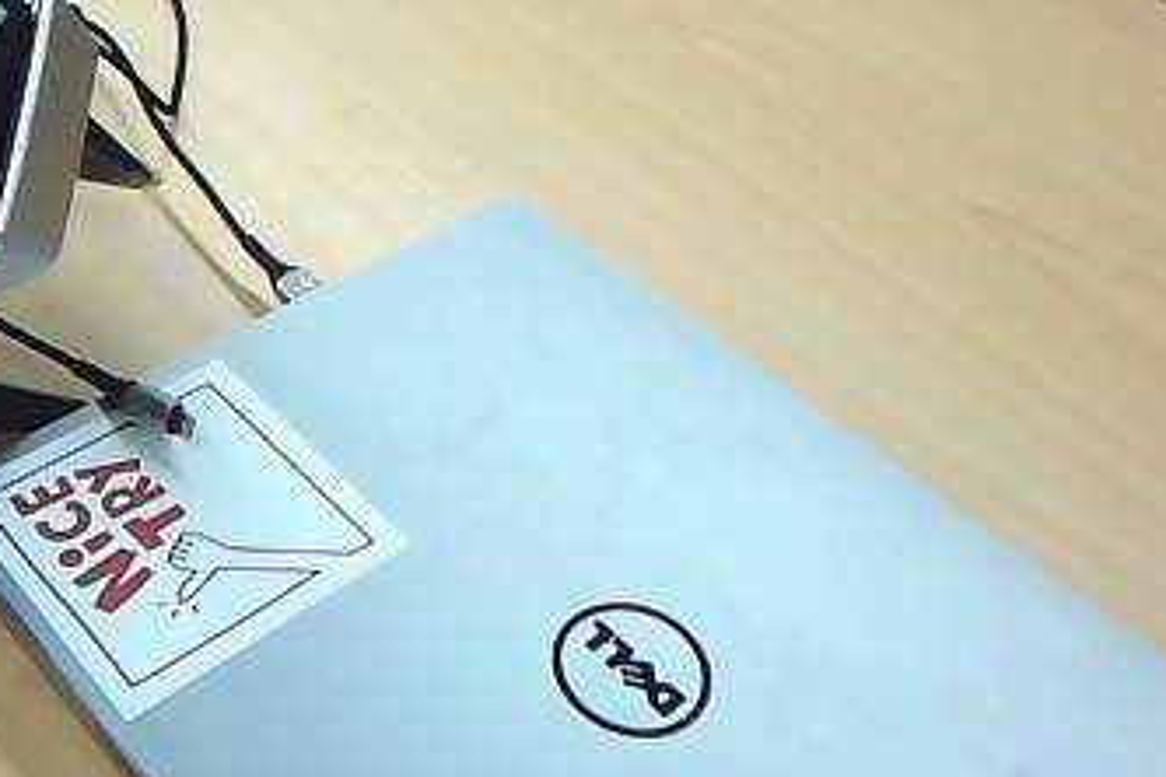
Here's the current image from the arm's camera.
Determine the physical width of the white sticker at (159,547). No need to be exact. Don't use digits. nine centimetres
